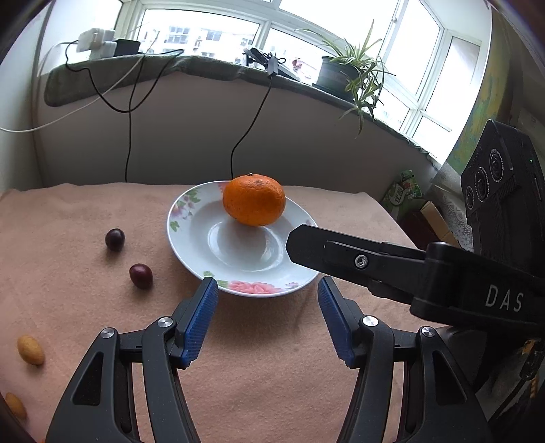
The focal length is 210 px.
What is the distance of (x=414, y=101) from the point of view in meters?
1.33

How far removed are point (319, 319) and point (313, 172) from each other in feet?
1.48

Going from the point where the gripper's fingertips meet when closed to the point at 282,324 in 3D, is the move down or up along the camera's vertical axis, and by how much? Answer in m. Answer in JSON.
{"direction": "down", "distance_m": 0.059}

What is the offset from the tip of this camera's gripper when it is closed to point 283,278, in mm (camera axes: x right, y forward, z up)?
(16, 75, -17)

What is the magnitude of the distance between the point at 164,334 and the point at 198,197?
0.658 feet

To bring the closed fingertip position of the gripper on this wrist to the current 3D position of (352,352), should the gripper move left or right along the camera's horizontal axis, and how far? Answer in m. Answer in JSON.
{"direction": "right", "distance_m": 0.032}

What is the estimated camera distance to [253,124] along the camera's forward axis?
1.333 ft

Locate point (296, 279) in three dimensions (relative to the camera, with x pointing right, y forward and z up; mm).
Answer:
(27, 201, -52)

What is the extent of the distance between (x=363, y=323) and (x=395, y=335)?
1.7cm

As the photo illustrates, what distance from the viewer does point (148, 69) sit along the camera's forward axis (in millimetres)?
247

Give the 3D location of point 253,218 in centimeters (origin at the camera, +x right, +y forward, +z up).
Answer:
(-1.6, 22.9, 0.9)

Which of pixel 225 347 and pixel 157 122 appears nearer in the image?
pixel 225 347

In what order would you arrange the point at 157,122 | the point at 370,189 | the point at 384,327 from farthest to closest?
the point at 370,189, the point at 157,122, the point at 384,327

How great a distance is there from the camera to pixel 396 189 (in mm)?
752

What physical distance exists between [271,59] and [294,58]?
797 millimetres

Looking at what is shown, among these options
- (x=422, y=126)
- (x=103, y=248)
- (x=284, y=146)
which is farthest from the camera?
(x=422, y=126)

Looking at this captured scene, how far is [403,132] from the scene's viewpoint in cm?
157.6

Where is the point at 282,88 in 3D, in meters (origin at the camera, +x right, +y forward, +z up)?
(0.031, 0.373, 0.292)

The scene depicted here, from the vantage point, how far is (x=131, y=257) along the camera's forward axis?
18.3 cm

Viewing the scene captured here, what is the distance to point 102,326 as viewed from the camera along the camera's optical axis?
0.400 ft

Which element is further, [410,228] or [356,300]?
[410,228]

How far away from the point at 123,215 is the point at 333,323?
25.4cm

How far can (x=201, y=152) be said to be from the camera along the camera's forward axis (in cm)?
40.4

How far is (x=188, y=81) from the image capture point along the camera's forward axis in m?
0.30

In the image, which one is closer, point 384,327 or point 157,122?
point 384,327

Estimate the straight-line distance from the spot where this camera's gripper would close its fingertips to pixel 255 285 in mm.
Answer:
61

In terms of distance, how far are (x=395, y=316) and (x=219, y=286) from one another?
0.748ft
